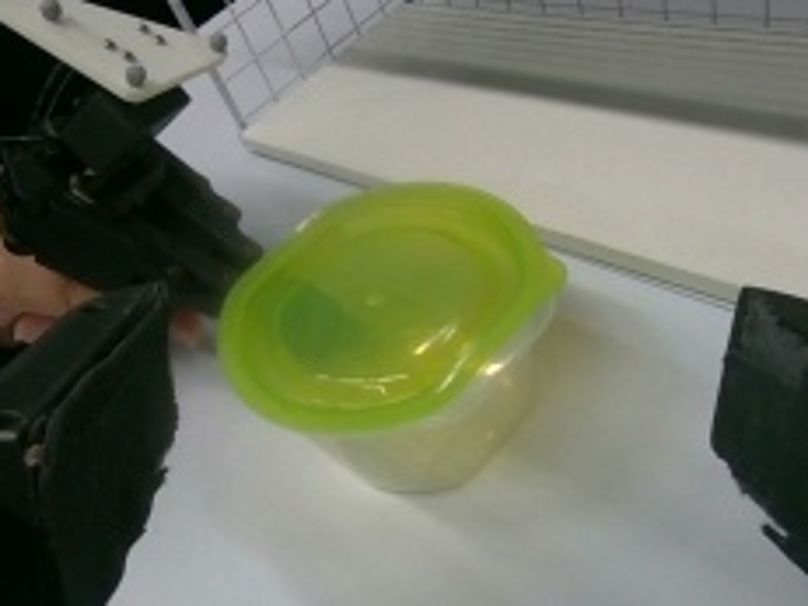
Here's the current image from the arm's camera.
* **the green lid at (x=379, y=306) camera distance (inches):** 9.4
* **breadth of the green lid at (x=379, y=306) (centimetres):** 10.0
